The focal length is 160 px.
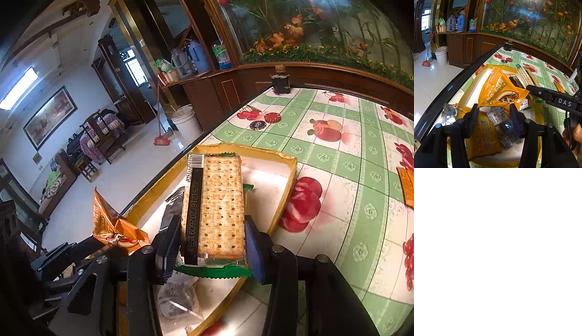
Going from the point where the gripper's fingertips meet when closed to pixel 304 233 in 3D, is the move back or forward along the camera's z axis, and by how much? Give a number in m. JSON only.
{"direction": "forward", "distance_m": 0.023}

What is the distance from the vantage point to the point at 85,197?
2158 millimetres

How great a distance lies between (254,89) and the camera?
1167 millimetres

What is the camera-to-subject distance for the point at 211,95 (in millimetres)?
1318

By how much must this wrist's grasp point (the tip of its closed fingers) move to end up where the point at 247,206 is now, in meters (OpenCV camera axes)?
(0.047, 0.001, 0.073)

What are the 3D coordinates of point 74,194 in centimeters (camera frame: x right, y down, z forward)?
(-292.1, 35.6, 247.5)

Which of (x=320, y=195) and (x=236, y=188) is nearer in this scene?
(x=236, y=188)

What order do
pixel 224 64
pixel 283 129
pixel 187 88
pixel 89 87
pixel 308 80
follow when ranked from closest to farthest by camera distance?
1. pixel 283 129
2. pixel 308 80
3. pixel 224 64
4. pixel 187 88
5. pixel 89 87

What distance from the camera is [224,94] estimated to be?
1287 mm

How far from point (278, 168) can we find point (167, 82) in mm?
1932

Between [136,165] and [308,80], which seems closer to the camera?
[308,80]

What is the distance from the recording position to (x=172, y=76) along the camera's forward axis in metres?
1.51

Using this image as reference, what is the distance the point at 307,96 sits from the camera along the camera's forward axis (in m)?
0.36

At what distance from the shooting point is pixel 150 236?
0.22m

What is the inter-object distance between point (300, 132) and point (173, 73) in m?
1.75

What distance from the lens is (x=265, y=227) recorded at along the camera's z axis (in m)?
0.17

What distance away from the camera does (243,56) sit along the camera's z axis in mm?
1035

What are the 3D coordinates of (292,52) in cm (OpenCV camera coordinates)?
(57.2, -88.9, 75.0)

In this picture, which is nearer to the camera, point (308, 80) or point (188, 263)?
point (188, 263)

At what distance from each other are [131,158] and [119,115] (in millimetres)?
2411

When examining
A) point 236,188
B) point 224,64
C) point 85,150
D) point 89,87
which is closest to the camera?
point 236,188

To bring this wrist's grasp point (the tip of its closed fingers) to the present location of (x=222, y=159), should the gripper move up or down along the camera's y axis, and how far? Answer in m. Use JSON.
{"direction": "up", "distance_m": 0.053}

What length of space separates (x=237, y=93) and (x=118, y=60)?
310.6 centimetres

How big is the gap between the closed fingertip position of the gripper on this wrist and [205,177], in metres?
0.04

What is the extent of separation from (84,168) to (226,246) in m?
3.67

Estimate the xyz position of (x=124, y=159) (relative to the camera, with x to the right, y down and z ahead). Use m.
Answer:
(-1.519, -0.324, 2.469)

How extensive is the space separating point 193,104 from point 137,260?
1733 millimetres
